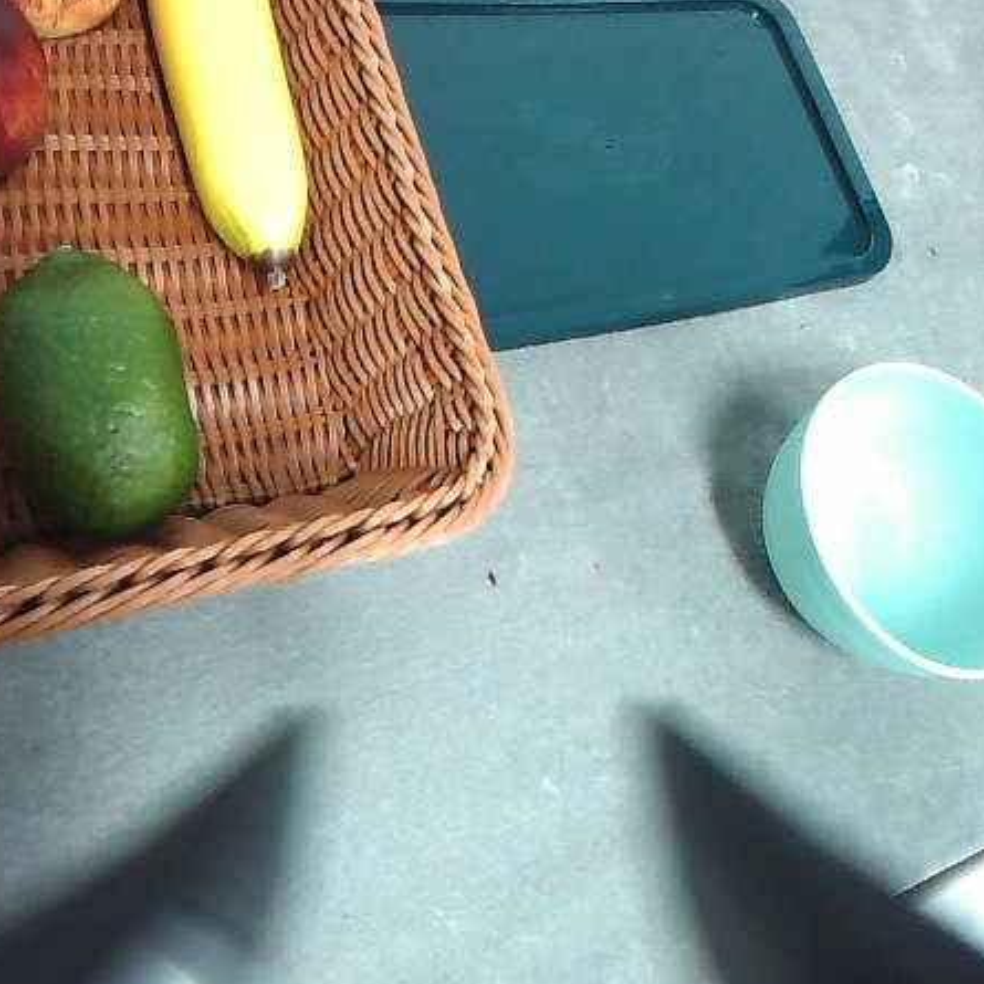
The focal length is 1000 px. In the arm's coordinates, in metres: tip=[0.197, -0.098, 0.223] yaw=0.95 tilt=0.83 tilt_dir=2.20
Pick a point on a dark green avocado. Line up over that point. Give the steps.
Dark green avocado: pixel (96, 392)
Spot straight below the gripper: (262, 858)
Offset right in the picture ≈ -0.063 m
Offset up in the picture ≈ 0.112 m
Picture right, in the arm's axes = (cos(yaw), sin(yaw)) = (cos(0.95), sin(0.95)) = (0.582, 0.813)
Picture up, in the arm's axes = (-sin(yaw), cos(yaw)) = (-0.813, 0.582)
Move = offset right * picture right + offset up * picture up = -0.063 * (0.582, 0.813) + 0.112 * (-0.813, 0.582) = (-0.128, 0.014) m
New position = tip + move = (0.197, -0.098) + (-0.128, 0.014) = (0.069, -0.084) m
Length of the move = sqrt((-0.128)^2 + 0.014^2) = 0.129 m
Lined up to begin with (within 0.02 m)? 0.129 >= 0.02, so no
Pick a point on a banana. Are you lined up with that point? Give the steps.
Banana: pixel (226, 102)
Spot straight below the gripper: (262, 858)
Offset right in the picture ≈ -0.039 m
Offset up in the picture ≈ 0.227 m
Picture right, in the arm's axes = (cos(yaw), sin(yaw)) = (cos(0.95), sin(0.95)) = (0.582, 0.813)
Picture up, in the arm's axes = (-sin(yaw), cos(yaw)) = (-0.813, 0.582)
Move = offset right * picture right + offset up * picture up = -0.039 * (0.582, 0.813) + 0.227 * (-0.813, 0.582) = (-0.207, 0.100) m
New position = tip + move = (0.197, -0.098) + (-0.207, 0.100) = (-0.010, 0.002) m
Length of the move = sqrt((-0.207)^2 + 0.100^2) = 0.230 m
Lined up (within 0.02 m)? 0.230 >= 0.02, so no
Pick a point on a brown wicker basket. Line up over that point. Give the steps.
Brown wicker basket: pixel (423, 432)
Spot straight below the gripper: (262, 858)
Offset right in the picture ≈ 0.033 m
Offset up in the picture ≈ 0.124 m
Picture right, in the arm's axes = (cos(yaw), sin(yaw)) = (cos(0.95), sin(0.95)) = (0.582, 0.813)
Picture up, in the arm's axes = (-sin(yaw), cos(yaw)) = (-0.813, 0.582)
Move = offset right * picture right + offset up * picture up = 0.033 * (0.582, 0.813) + 0.124 * (-0.813, 0.582) = (-0.082, 0.099) m
New position = tip + move = (0.197, -0.098) + (-0.082, 0.099) = (0.115, 0.001) m
Length of the move = sqrt((-0.082)^2 + 0.099^2) = 0.129 m
Lined up to begin with (within 0.02 m)? 0.129 >= 0.02, so no
